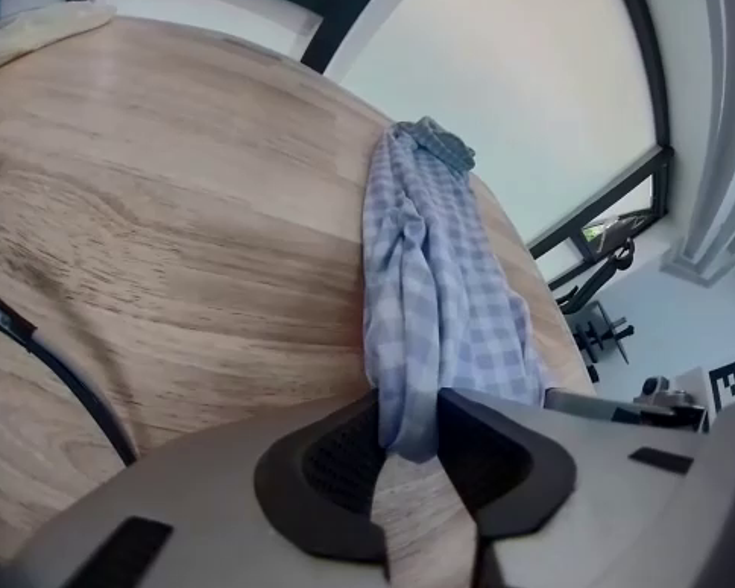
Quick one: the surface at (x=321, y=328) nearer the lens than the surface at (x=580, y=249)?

Yes.

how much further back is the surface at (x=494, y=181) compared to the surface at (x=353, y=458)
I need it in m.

Relative to the surface at (x=353, y=458), the surface at (x=494, y=181) is further back by 0.877 metres.

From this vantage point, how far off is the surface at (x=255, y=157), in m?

From the look of it, the surface at (x=255, y=157) is 0.152 metres from the camera.

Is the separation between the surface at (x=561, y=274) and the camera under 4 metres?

Yes.

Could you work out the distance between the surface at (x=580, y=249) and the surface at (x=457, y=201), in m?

distance from the surface at (x=580, y=249) to the surface at (x=457, y=201) is roughly 2.079 metres

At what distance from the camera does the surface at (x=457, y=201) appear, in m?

From the lens, the surface at (x=457, y=201) is about 0.218 metres away.

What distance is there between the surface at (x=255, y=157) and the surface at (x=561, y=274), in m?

Measured in 3D, the distance from the surface at (x=255, y=157) to the surface at (x=561, y=274) is 2.609 metres.

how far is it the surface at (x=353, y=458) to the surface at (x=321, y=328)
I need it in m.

The distance from the surface at (x=353, y=458) to the surface at (x=321, y=328) is 0.062 metres.

